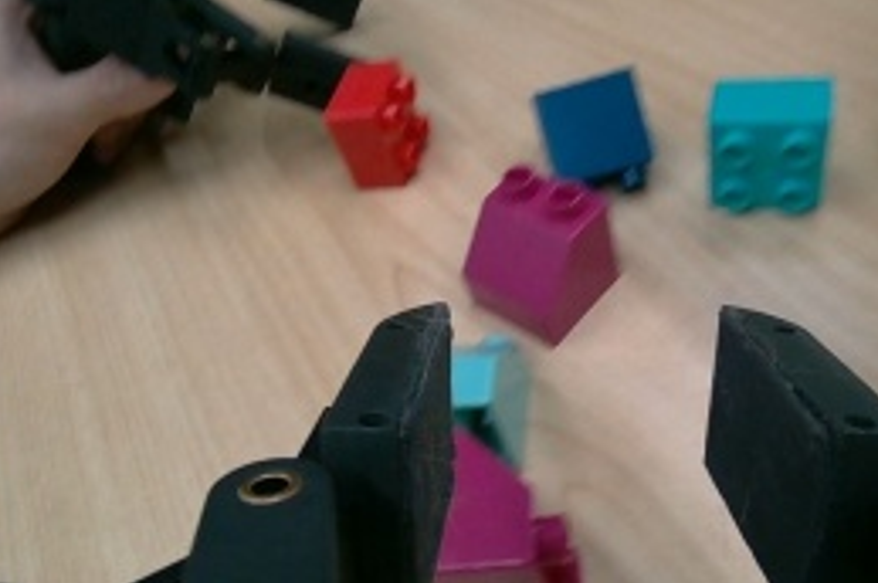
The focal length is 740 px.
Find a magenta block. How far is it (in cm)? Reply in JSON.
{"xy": [544, 269], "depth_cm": 19.2}
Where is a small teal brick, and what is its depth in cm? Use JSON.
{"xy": [767, 113], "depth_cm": 19.4}
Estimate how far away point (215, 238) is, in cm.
26.6
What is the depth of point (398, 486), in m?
0.074
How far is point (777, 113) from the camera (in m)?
0.193
